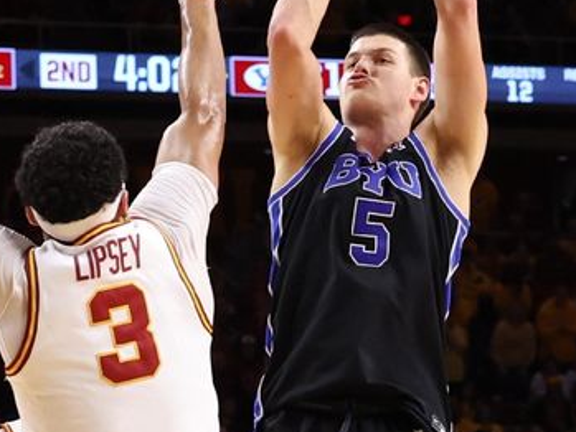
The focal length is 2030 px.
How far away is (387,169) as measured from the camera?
17.9 ft

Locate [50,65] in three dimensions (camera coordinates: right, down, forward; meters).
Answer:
(-2.30, -1.46, 19.68)

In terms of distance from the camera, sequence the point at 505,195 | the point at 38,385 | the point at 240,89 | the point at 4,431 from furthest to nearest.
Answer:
the point at 505,195
the point at 240,89
the point at 4,431
the point at 38,385

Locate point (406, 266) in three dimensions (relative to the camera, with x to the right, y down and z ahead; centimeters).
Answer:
(31, 13, 531)

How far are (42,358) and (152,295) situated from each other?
11.8 inches

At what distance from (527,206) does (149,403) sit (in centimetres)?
1917

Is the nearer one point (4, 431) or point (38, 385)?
point (38, 385)

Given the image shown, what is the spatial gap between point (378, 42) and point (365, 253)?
24.6 inches

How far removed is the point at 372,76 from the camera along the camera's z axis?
18.2 feet

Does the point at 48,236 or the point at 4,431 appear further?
the point at 4,431

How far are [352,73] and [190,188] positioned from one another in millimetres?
757

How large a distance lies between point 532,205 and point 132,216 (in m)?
19.1

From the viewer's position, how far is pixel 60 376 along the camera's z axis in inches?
186

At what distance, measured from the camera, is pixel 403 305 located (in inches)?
207

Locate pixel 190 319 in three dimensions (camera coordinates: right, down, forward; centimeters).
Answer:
(-23, 25, 486)

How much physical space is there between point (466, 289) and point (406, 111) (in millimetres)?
16531

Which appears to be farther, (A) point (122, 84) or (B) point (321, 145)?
(A) point (122, 84)

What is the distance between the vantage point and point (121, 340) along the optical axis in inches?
186

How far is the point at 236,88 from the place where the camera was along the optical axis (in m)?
19.5

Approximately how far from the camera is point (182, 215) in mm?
4984

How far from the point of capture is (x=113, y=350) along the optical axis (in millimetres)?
4726

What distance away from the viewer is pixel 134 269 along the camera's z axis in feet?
15.7

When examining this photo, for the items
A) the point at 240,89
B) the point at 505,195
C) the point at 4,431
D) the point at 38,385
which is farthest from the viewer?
the point at 505,195
